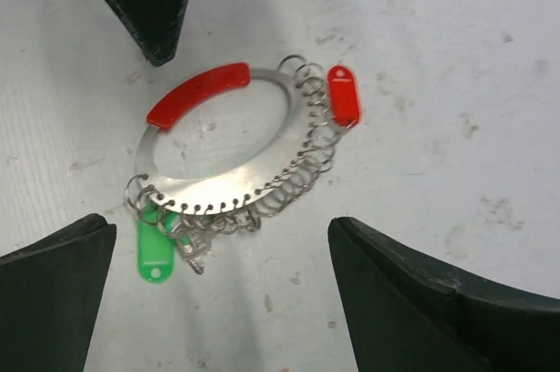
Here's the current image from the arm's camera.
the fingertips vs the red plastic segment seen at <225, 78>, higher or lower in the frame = lower
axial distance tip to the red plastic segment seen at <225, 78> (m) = 0.15
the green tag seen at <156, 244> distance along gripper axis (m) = 0.04
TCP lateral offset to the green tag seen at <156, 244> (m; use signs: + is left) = 0.04
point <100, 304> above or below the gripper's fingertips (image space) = below
